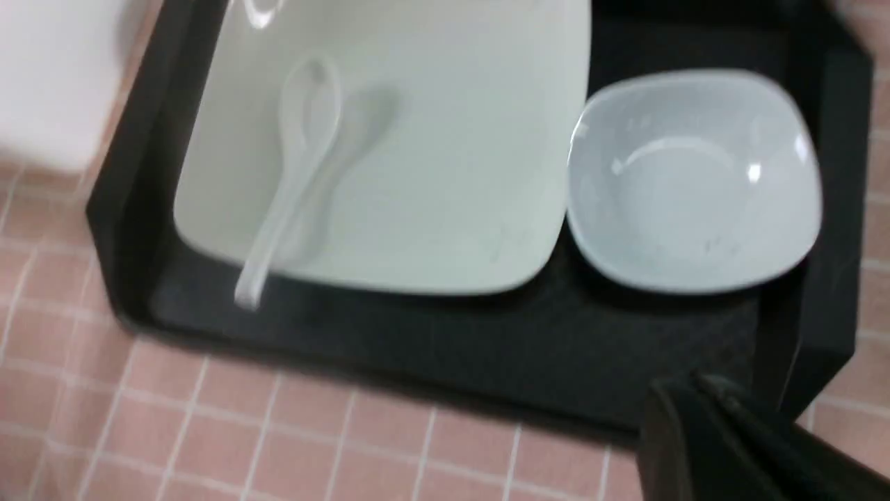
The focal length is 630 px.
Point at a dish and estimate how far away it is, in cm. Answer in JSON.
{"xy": [697, 185], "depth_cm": 36.3}
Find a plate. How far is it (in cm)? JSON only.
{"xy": [434, 206], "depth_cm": 38.2}
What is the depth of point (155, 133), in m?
0.40
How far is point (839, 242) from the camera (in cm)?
32.3
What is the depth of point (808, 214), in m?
0.32
